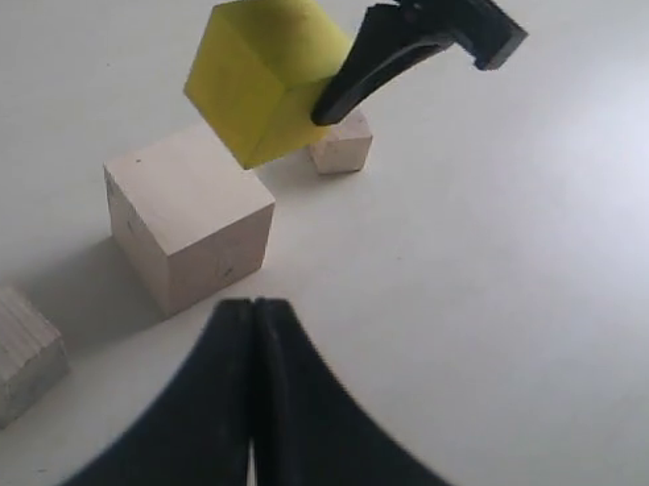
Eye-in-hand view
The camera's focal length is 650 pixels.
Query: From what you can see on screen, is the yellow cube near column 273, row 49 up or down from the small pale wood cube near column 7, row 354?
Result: Up
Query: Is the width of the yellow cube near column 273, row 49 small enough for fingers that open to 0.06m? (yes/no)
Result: No
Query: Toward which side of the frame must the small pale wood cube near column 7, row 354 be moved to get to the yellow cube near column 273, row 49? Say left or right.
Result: Right
